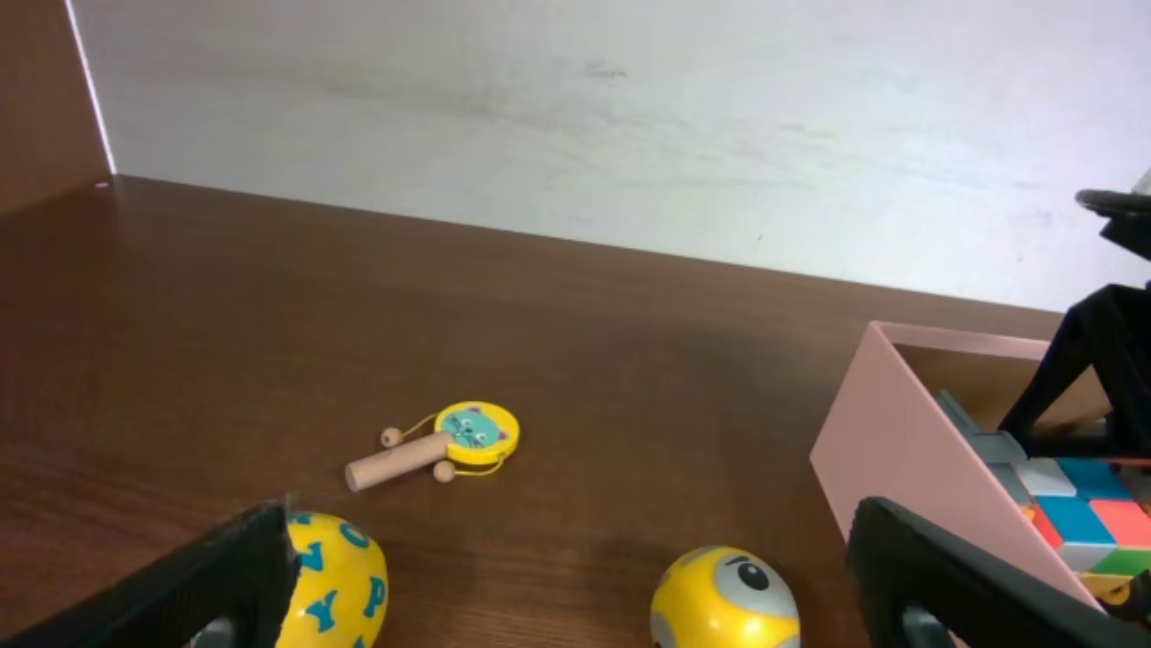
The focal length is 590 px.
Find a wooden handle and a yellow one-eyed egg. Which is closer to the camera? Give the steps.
Wooden handle: pixel (392, 461), depth ≈ 30.9 cm
Yellow one-eyed egg: pixel (722, 602), depth ≈ 21.5 cm
Comparison: 21.5 < 30.9
Closer to the camera: yellow one-eyed egg
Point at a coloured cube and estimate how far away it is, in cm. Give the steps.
Position in the image: (1124, 521)
Opposite edges: (1120, 503), (1120, 573)
Apparent span = 573 − 503 = 70 px
True span ≈ 3.4 cm
Depth = focal length × true span / apparent span = 590 × 3.4 / 70 = 28.7 cm
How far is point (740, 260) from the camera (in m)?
0.627
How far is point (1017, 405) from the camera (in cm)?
28.0
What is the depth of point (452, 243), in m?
0.589
